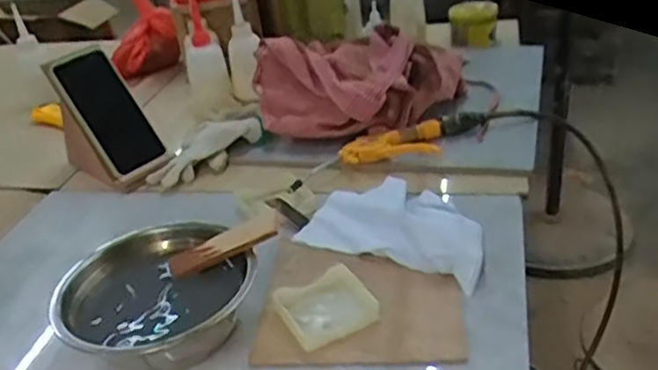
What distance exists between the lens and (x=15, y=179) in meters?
1.184

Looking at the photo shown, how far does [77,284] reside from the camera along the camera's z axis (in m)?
0.591

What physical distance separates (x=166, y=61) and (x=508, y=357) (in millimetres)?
930

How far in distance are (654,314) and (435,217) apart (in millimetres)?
663

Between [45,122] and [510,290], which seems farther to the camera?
[45,122]

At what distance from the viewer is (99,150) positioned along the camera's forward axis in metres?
0.859

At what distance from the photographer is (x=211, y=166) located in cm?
87.3

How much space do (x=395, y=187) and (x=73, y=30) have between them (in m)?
2.087

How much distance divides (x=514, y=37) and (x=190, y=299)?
68.2 cm

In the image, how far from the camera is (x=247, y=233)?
605mm

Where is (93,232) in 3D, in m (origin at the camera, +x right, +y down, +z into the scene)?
(-0.276, 0.055, 0.778)

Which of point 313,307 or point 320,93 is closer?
point 313,307

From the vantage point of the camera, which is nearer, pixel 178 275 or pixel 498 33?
pixel 178 275

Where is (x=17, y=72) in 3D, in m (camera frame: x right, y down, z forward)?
(-0.529, -0.190, 1.126)

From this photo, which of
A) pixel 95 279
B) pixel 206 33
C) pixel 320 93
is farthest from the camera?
pixel 206 33

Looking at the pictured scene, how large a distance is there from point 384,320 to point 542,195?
133.2 centimetres

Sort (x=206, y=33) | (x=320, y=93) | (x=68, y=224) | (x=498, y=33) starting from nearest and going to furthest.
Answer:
(x=68, y=224)
(x=320, y=93)
(x=206, y=33)
(x=498, y=33)

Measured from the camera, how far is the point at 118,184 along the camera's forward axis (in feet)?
2.834

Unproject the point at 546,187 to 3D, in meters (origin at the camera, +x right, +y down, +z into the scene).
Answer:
(0.574, 0.006, 1.752)

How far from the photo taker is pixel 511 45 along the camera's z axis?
106.9 cm

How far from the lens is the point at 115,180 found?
2.830 feet

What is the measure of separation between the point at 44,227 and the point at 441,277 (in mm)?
471

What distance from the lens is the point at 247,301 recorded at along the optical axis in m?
0.626
